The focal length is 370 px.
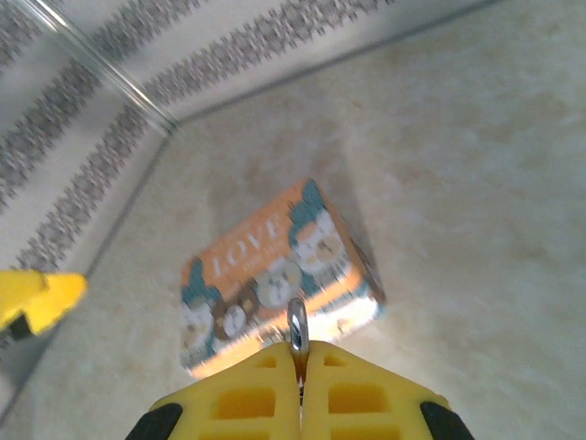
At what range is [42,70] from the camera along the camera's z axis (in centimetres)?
73.1

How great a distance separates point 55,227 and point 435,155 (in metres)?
0.718

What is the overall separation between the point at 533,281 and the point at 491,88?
0.220 m

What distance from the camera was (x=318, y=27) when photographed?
596 millimetres

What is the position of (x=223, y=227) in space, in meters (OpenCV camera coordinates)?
(-0.099, 0.010, 0.527)

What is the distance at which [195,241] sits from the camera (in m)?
0.550

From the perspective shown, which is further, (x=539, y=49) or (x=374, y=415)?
(x=539, y=49)

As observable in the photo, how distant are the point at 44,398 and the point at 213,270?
16.69 inches

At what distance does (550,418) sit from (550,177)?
0.180 meters

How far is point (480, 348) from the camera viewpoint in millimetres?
254

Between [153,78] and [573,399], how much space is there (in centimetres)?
87.8

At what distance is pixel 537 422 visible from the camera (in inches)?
8.50

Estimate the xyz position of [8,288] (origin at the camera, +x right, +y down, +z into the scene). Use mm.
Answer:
(-187, 45, 240)

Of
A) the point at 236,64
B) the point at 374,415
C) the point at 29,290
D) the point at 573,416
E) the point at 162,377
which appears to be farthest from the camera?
the point at 236,64

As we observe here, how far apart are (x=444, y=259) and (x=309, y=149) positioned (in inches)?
10.25

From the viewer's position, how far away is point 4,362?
25.53 inches

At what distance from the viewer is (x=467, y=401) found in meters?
0.242

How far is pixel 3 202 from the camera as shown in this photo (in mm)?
667

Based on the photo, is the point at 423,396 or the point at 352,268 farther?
the point at 352,268

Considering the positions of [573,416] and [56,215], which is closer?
[573,416]

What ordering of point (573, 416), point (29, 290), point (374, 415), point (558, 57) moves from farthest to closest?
point (558, 57) → point (29, 290) → point (573, 416) → point (374, 415)

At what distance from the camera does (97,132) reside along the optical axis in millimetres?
807

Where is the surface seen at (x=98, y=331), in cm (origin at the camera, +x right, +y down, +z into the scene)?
(-30.5, 17.5, 57.1)
